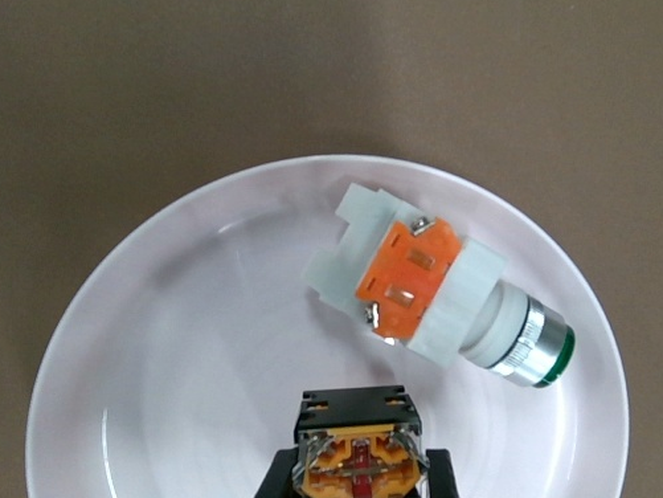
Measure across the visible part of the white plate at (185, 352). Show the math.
True span ≈ 17.1 cm
Opposite edges: (40, 370), (612, 336)
Span in pixels = sqrt((612 - 40)^2 + (370 - 336)^2) = 573 px
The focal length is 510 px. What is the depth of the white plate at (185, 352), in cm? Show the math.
Depth = focal length * true span / span in pixels = 510 * 17.1 / 573 = 15.2 cm
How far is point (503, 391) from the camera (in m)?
0.175
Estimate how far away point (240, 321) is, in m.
0.159
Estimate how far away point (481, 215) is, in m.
0.154
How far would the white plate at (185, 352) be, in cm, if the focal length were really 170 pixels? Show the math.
Depth = focal length * true span / span in pixels = 170 * 17.1 / 573 = 5.1 cm
